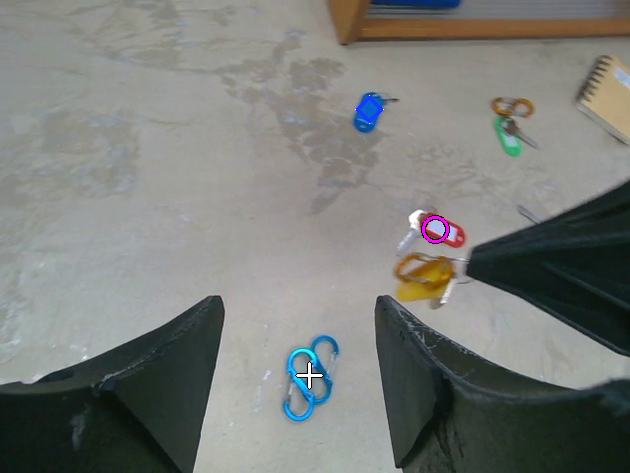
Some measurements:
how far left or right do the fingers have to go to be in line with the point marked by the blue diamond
0.059 m right
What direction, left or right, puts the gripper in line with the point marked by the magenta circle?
Right
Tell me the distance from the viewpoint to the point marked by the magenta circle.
0.358 m
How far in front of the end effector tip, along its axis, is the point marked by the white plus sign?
0.040 m
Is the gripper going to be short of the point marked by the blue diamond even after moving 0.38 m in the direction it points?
No
